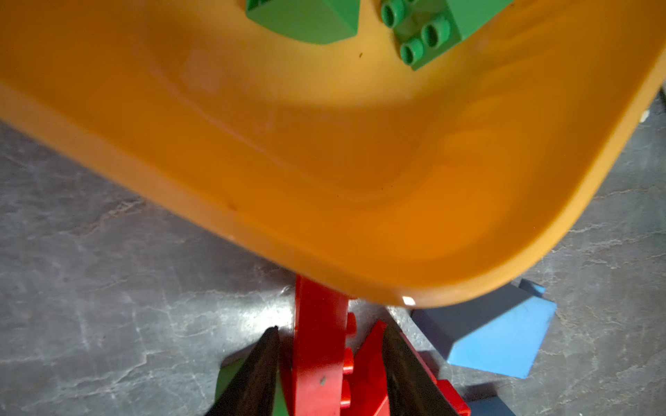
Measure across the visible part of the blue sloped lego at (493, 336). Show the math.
Actual span ≈ 5.7 cm
Edge pixels: (439, 352), (550, 321)
Apparent span = √((550 − 439)² + (352 − 321)²) = 115 px
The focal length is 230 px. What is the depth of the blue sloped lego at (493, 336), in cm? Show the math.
Depth = focal length × actual span ÷ apparent span = 230 × 5.7 ÷ 115 = 11.4 cm
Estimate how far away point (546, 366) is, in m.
0.161
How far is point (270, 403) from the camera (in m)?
0.084
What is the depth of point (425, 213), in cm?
8.9
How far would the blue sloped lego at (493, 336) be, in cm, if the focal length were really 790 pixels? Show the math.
Depth = focal length × actual span ÷ apparent span = 790 × 5.7 ÷ 115 = 39.2 cm
